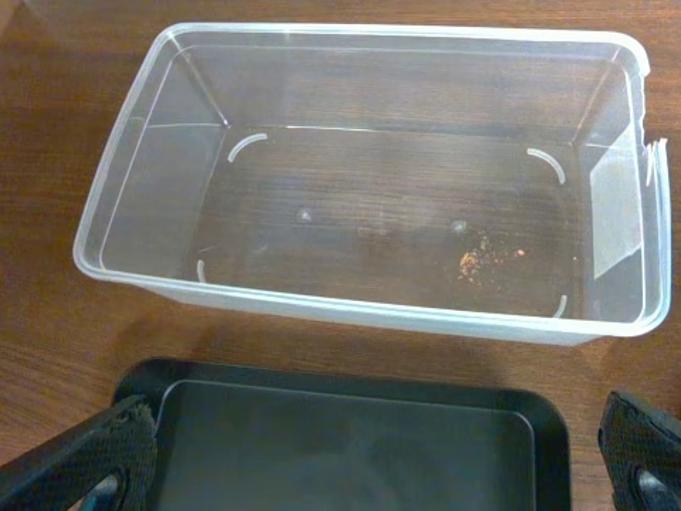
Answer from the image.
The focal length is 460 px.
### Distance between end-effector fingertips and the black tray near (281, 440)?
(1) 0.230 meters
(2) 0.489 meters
1

